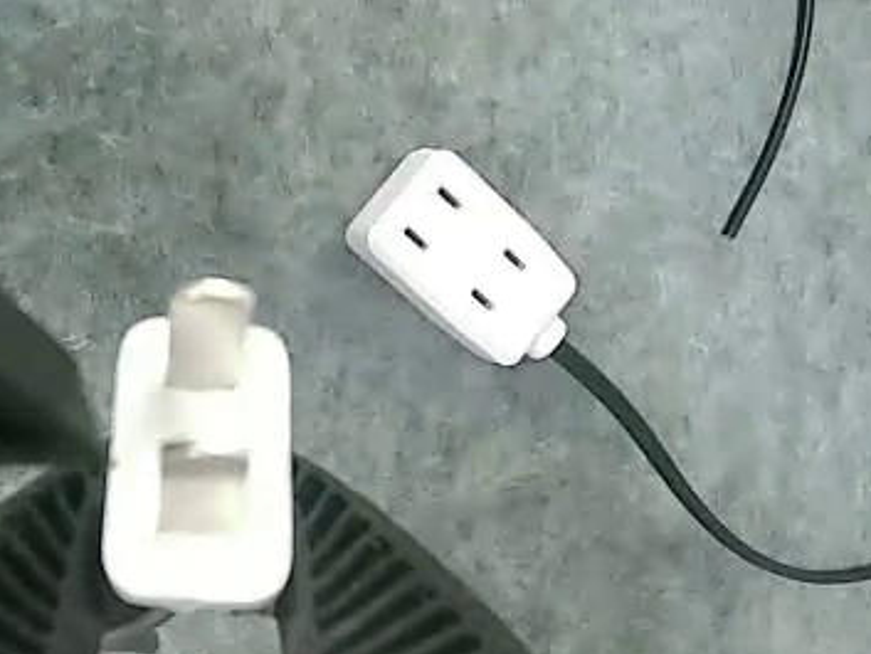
The maximum extent of the white plug located at (437, 233) is roughly 59 mm.
The z-distance from the camera to the white plug located at (437, 233) is 253 mm.
The estimated width of the white plug located at (437, 233) is 32 mm.
